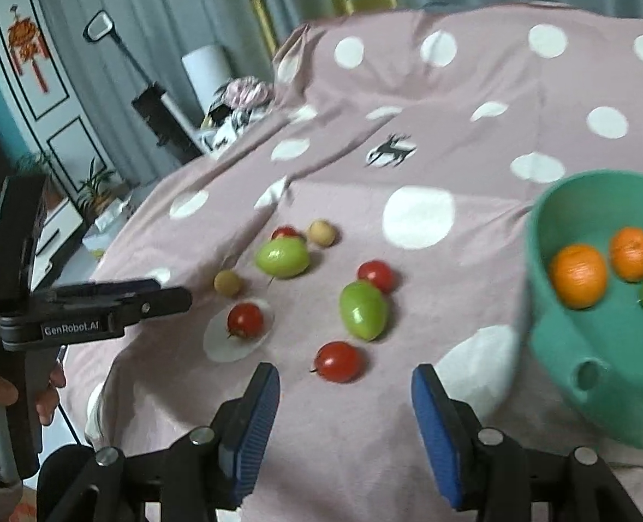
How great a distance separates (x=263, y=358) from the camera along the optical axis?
252 mm

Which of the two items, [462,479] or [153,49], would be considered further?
[153,49]

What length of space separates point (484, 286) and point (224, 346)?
0.214m

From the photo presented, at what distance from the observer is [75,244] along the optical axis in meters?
1.781

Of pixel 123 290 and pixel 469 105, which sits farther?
pixel 469 105

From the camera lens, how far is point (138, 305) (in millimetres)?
185

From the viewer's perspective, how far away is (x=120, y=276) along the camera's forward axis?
42.8 centimetres

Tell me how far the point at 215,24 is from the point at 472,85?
3.710ft

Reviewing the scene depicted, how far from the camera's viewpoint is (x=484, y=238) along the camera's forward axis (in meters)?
0.252

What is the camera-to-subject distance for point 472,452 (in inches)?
2.57

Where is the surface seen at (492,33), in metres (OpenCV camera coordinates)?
(0.284, -0.408, 0.427)

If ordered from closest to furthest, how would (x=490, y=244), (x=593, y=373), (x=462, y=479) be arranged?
1. (x=462, y=479)
2. (x=593, y=373)
3. (x=490, y=244)

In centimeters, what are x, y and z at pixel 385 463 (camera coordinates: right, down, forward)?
(3.3, 10.7, 15.2)

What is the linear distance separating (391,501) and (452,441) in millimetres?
89

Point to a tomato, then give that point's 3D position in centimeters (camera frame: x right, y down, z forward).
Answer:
[339,361], at (1.1, 6.3, 20.4)

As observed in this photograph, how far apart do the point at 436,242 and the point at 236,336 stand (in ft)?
0.627

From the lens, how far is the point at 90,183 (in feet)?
6.459

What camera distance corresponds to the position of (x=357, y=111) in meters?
0.607
